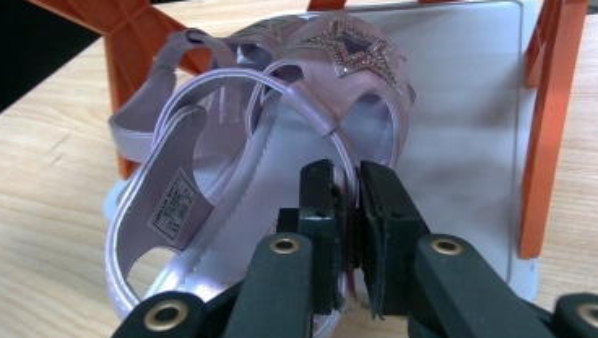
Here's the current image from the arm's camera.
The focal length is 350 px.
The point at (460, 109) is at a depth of 20 cm.
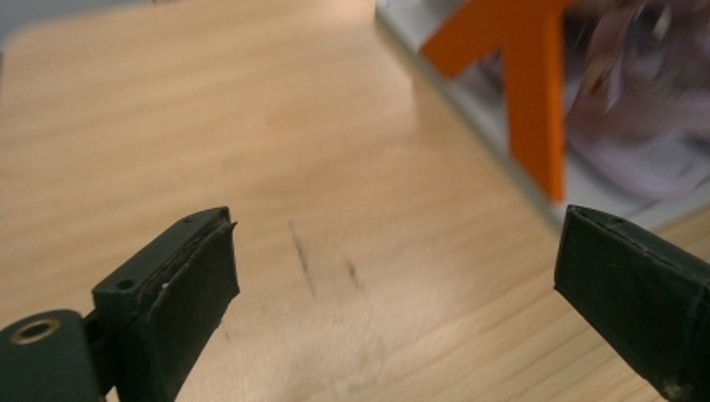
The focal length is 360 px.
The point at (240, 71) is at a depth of 26 cm.
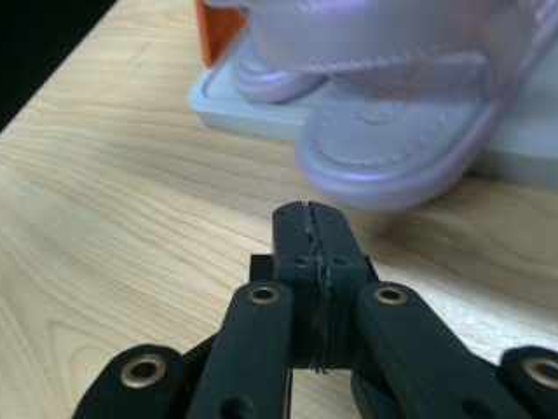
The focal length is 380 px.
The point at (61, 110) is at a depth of 33 cm.
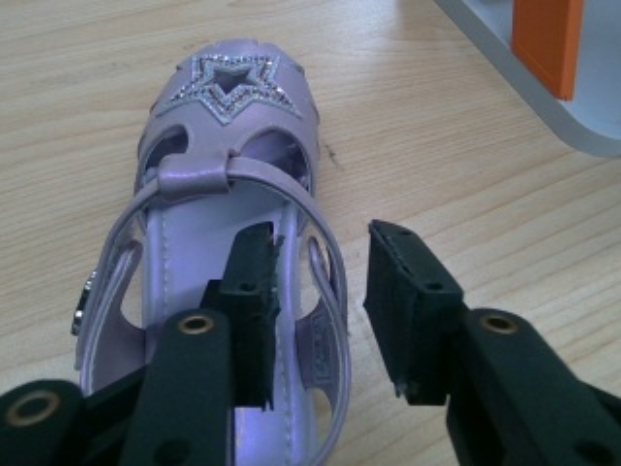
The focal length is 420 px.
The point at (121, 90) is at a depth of 20 cm.
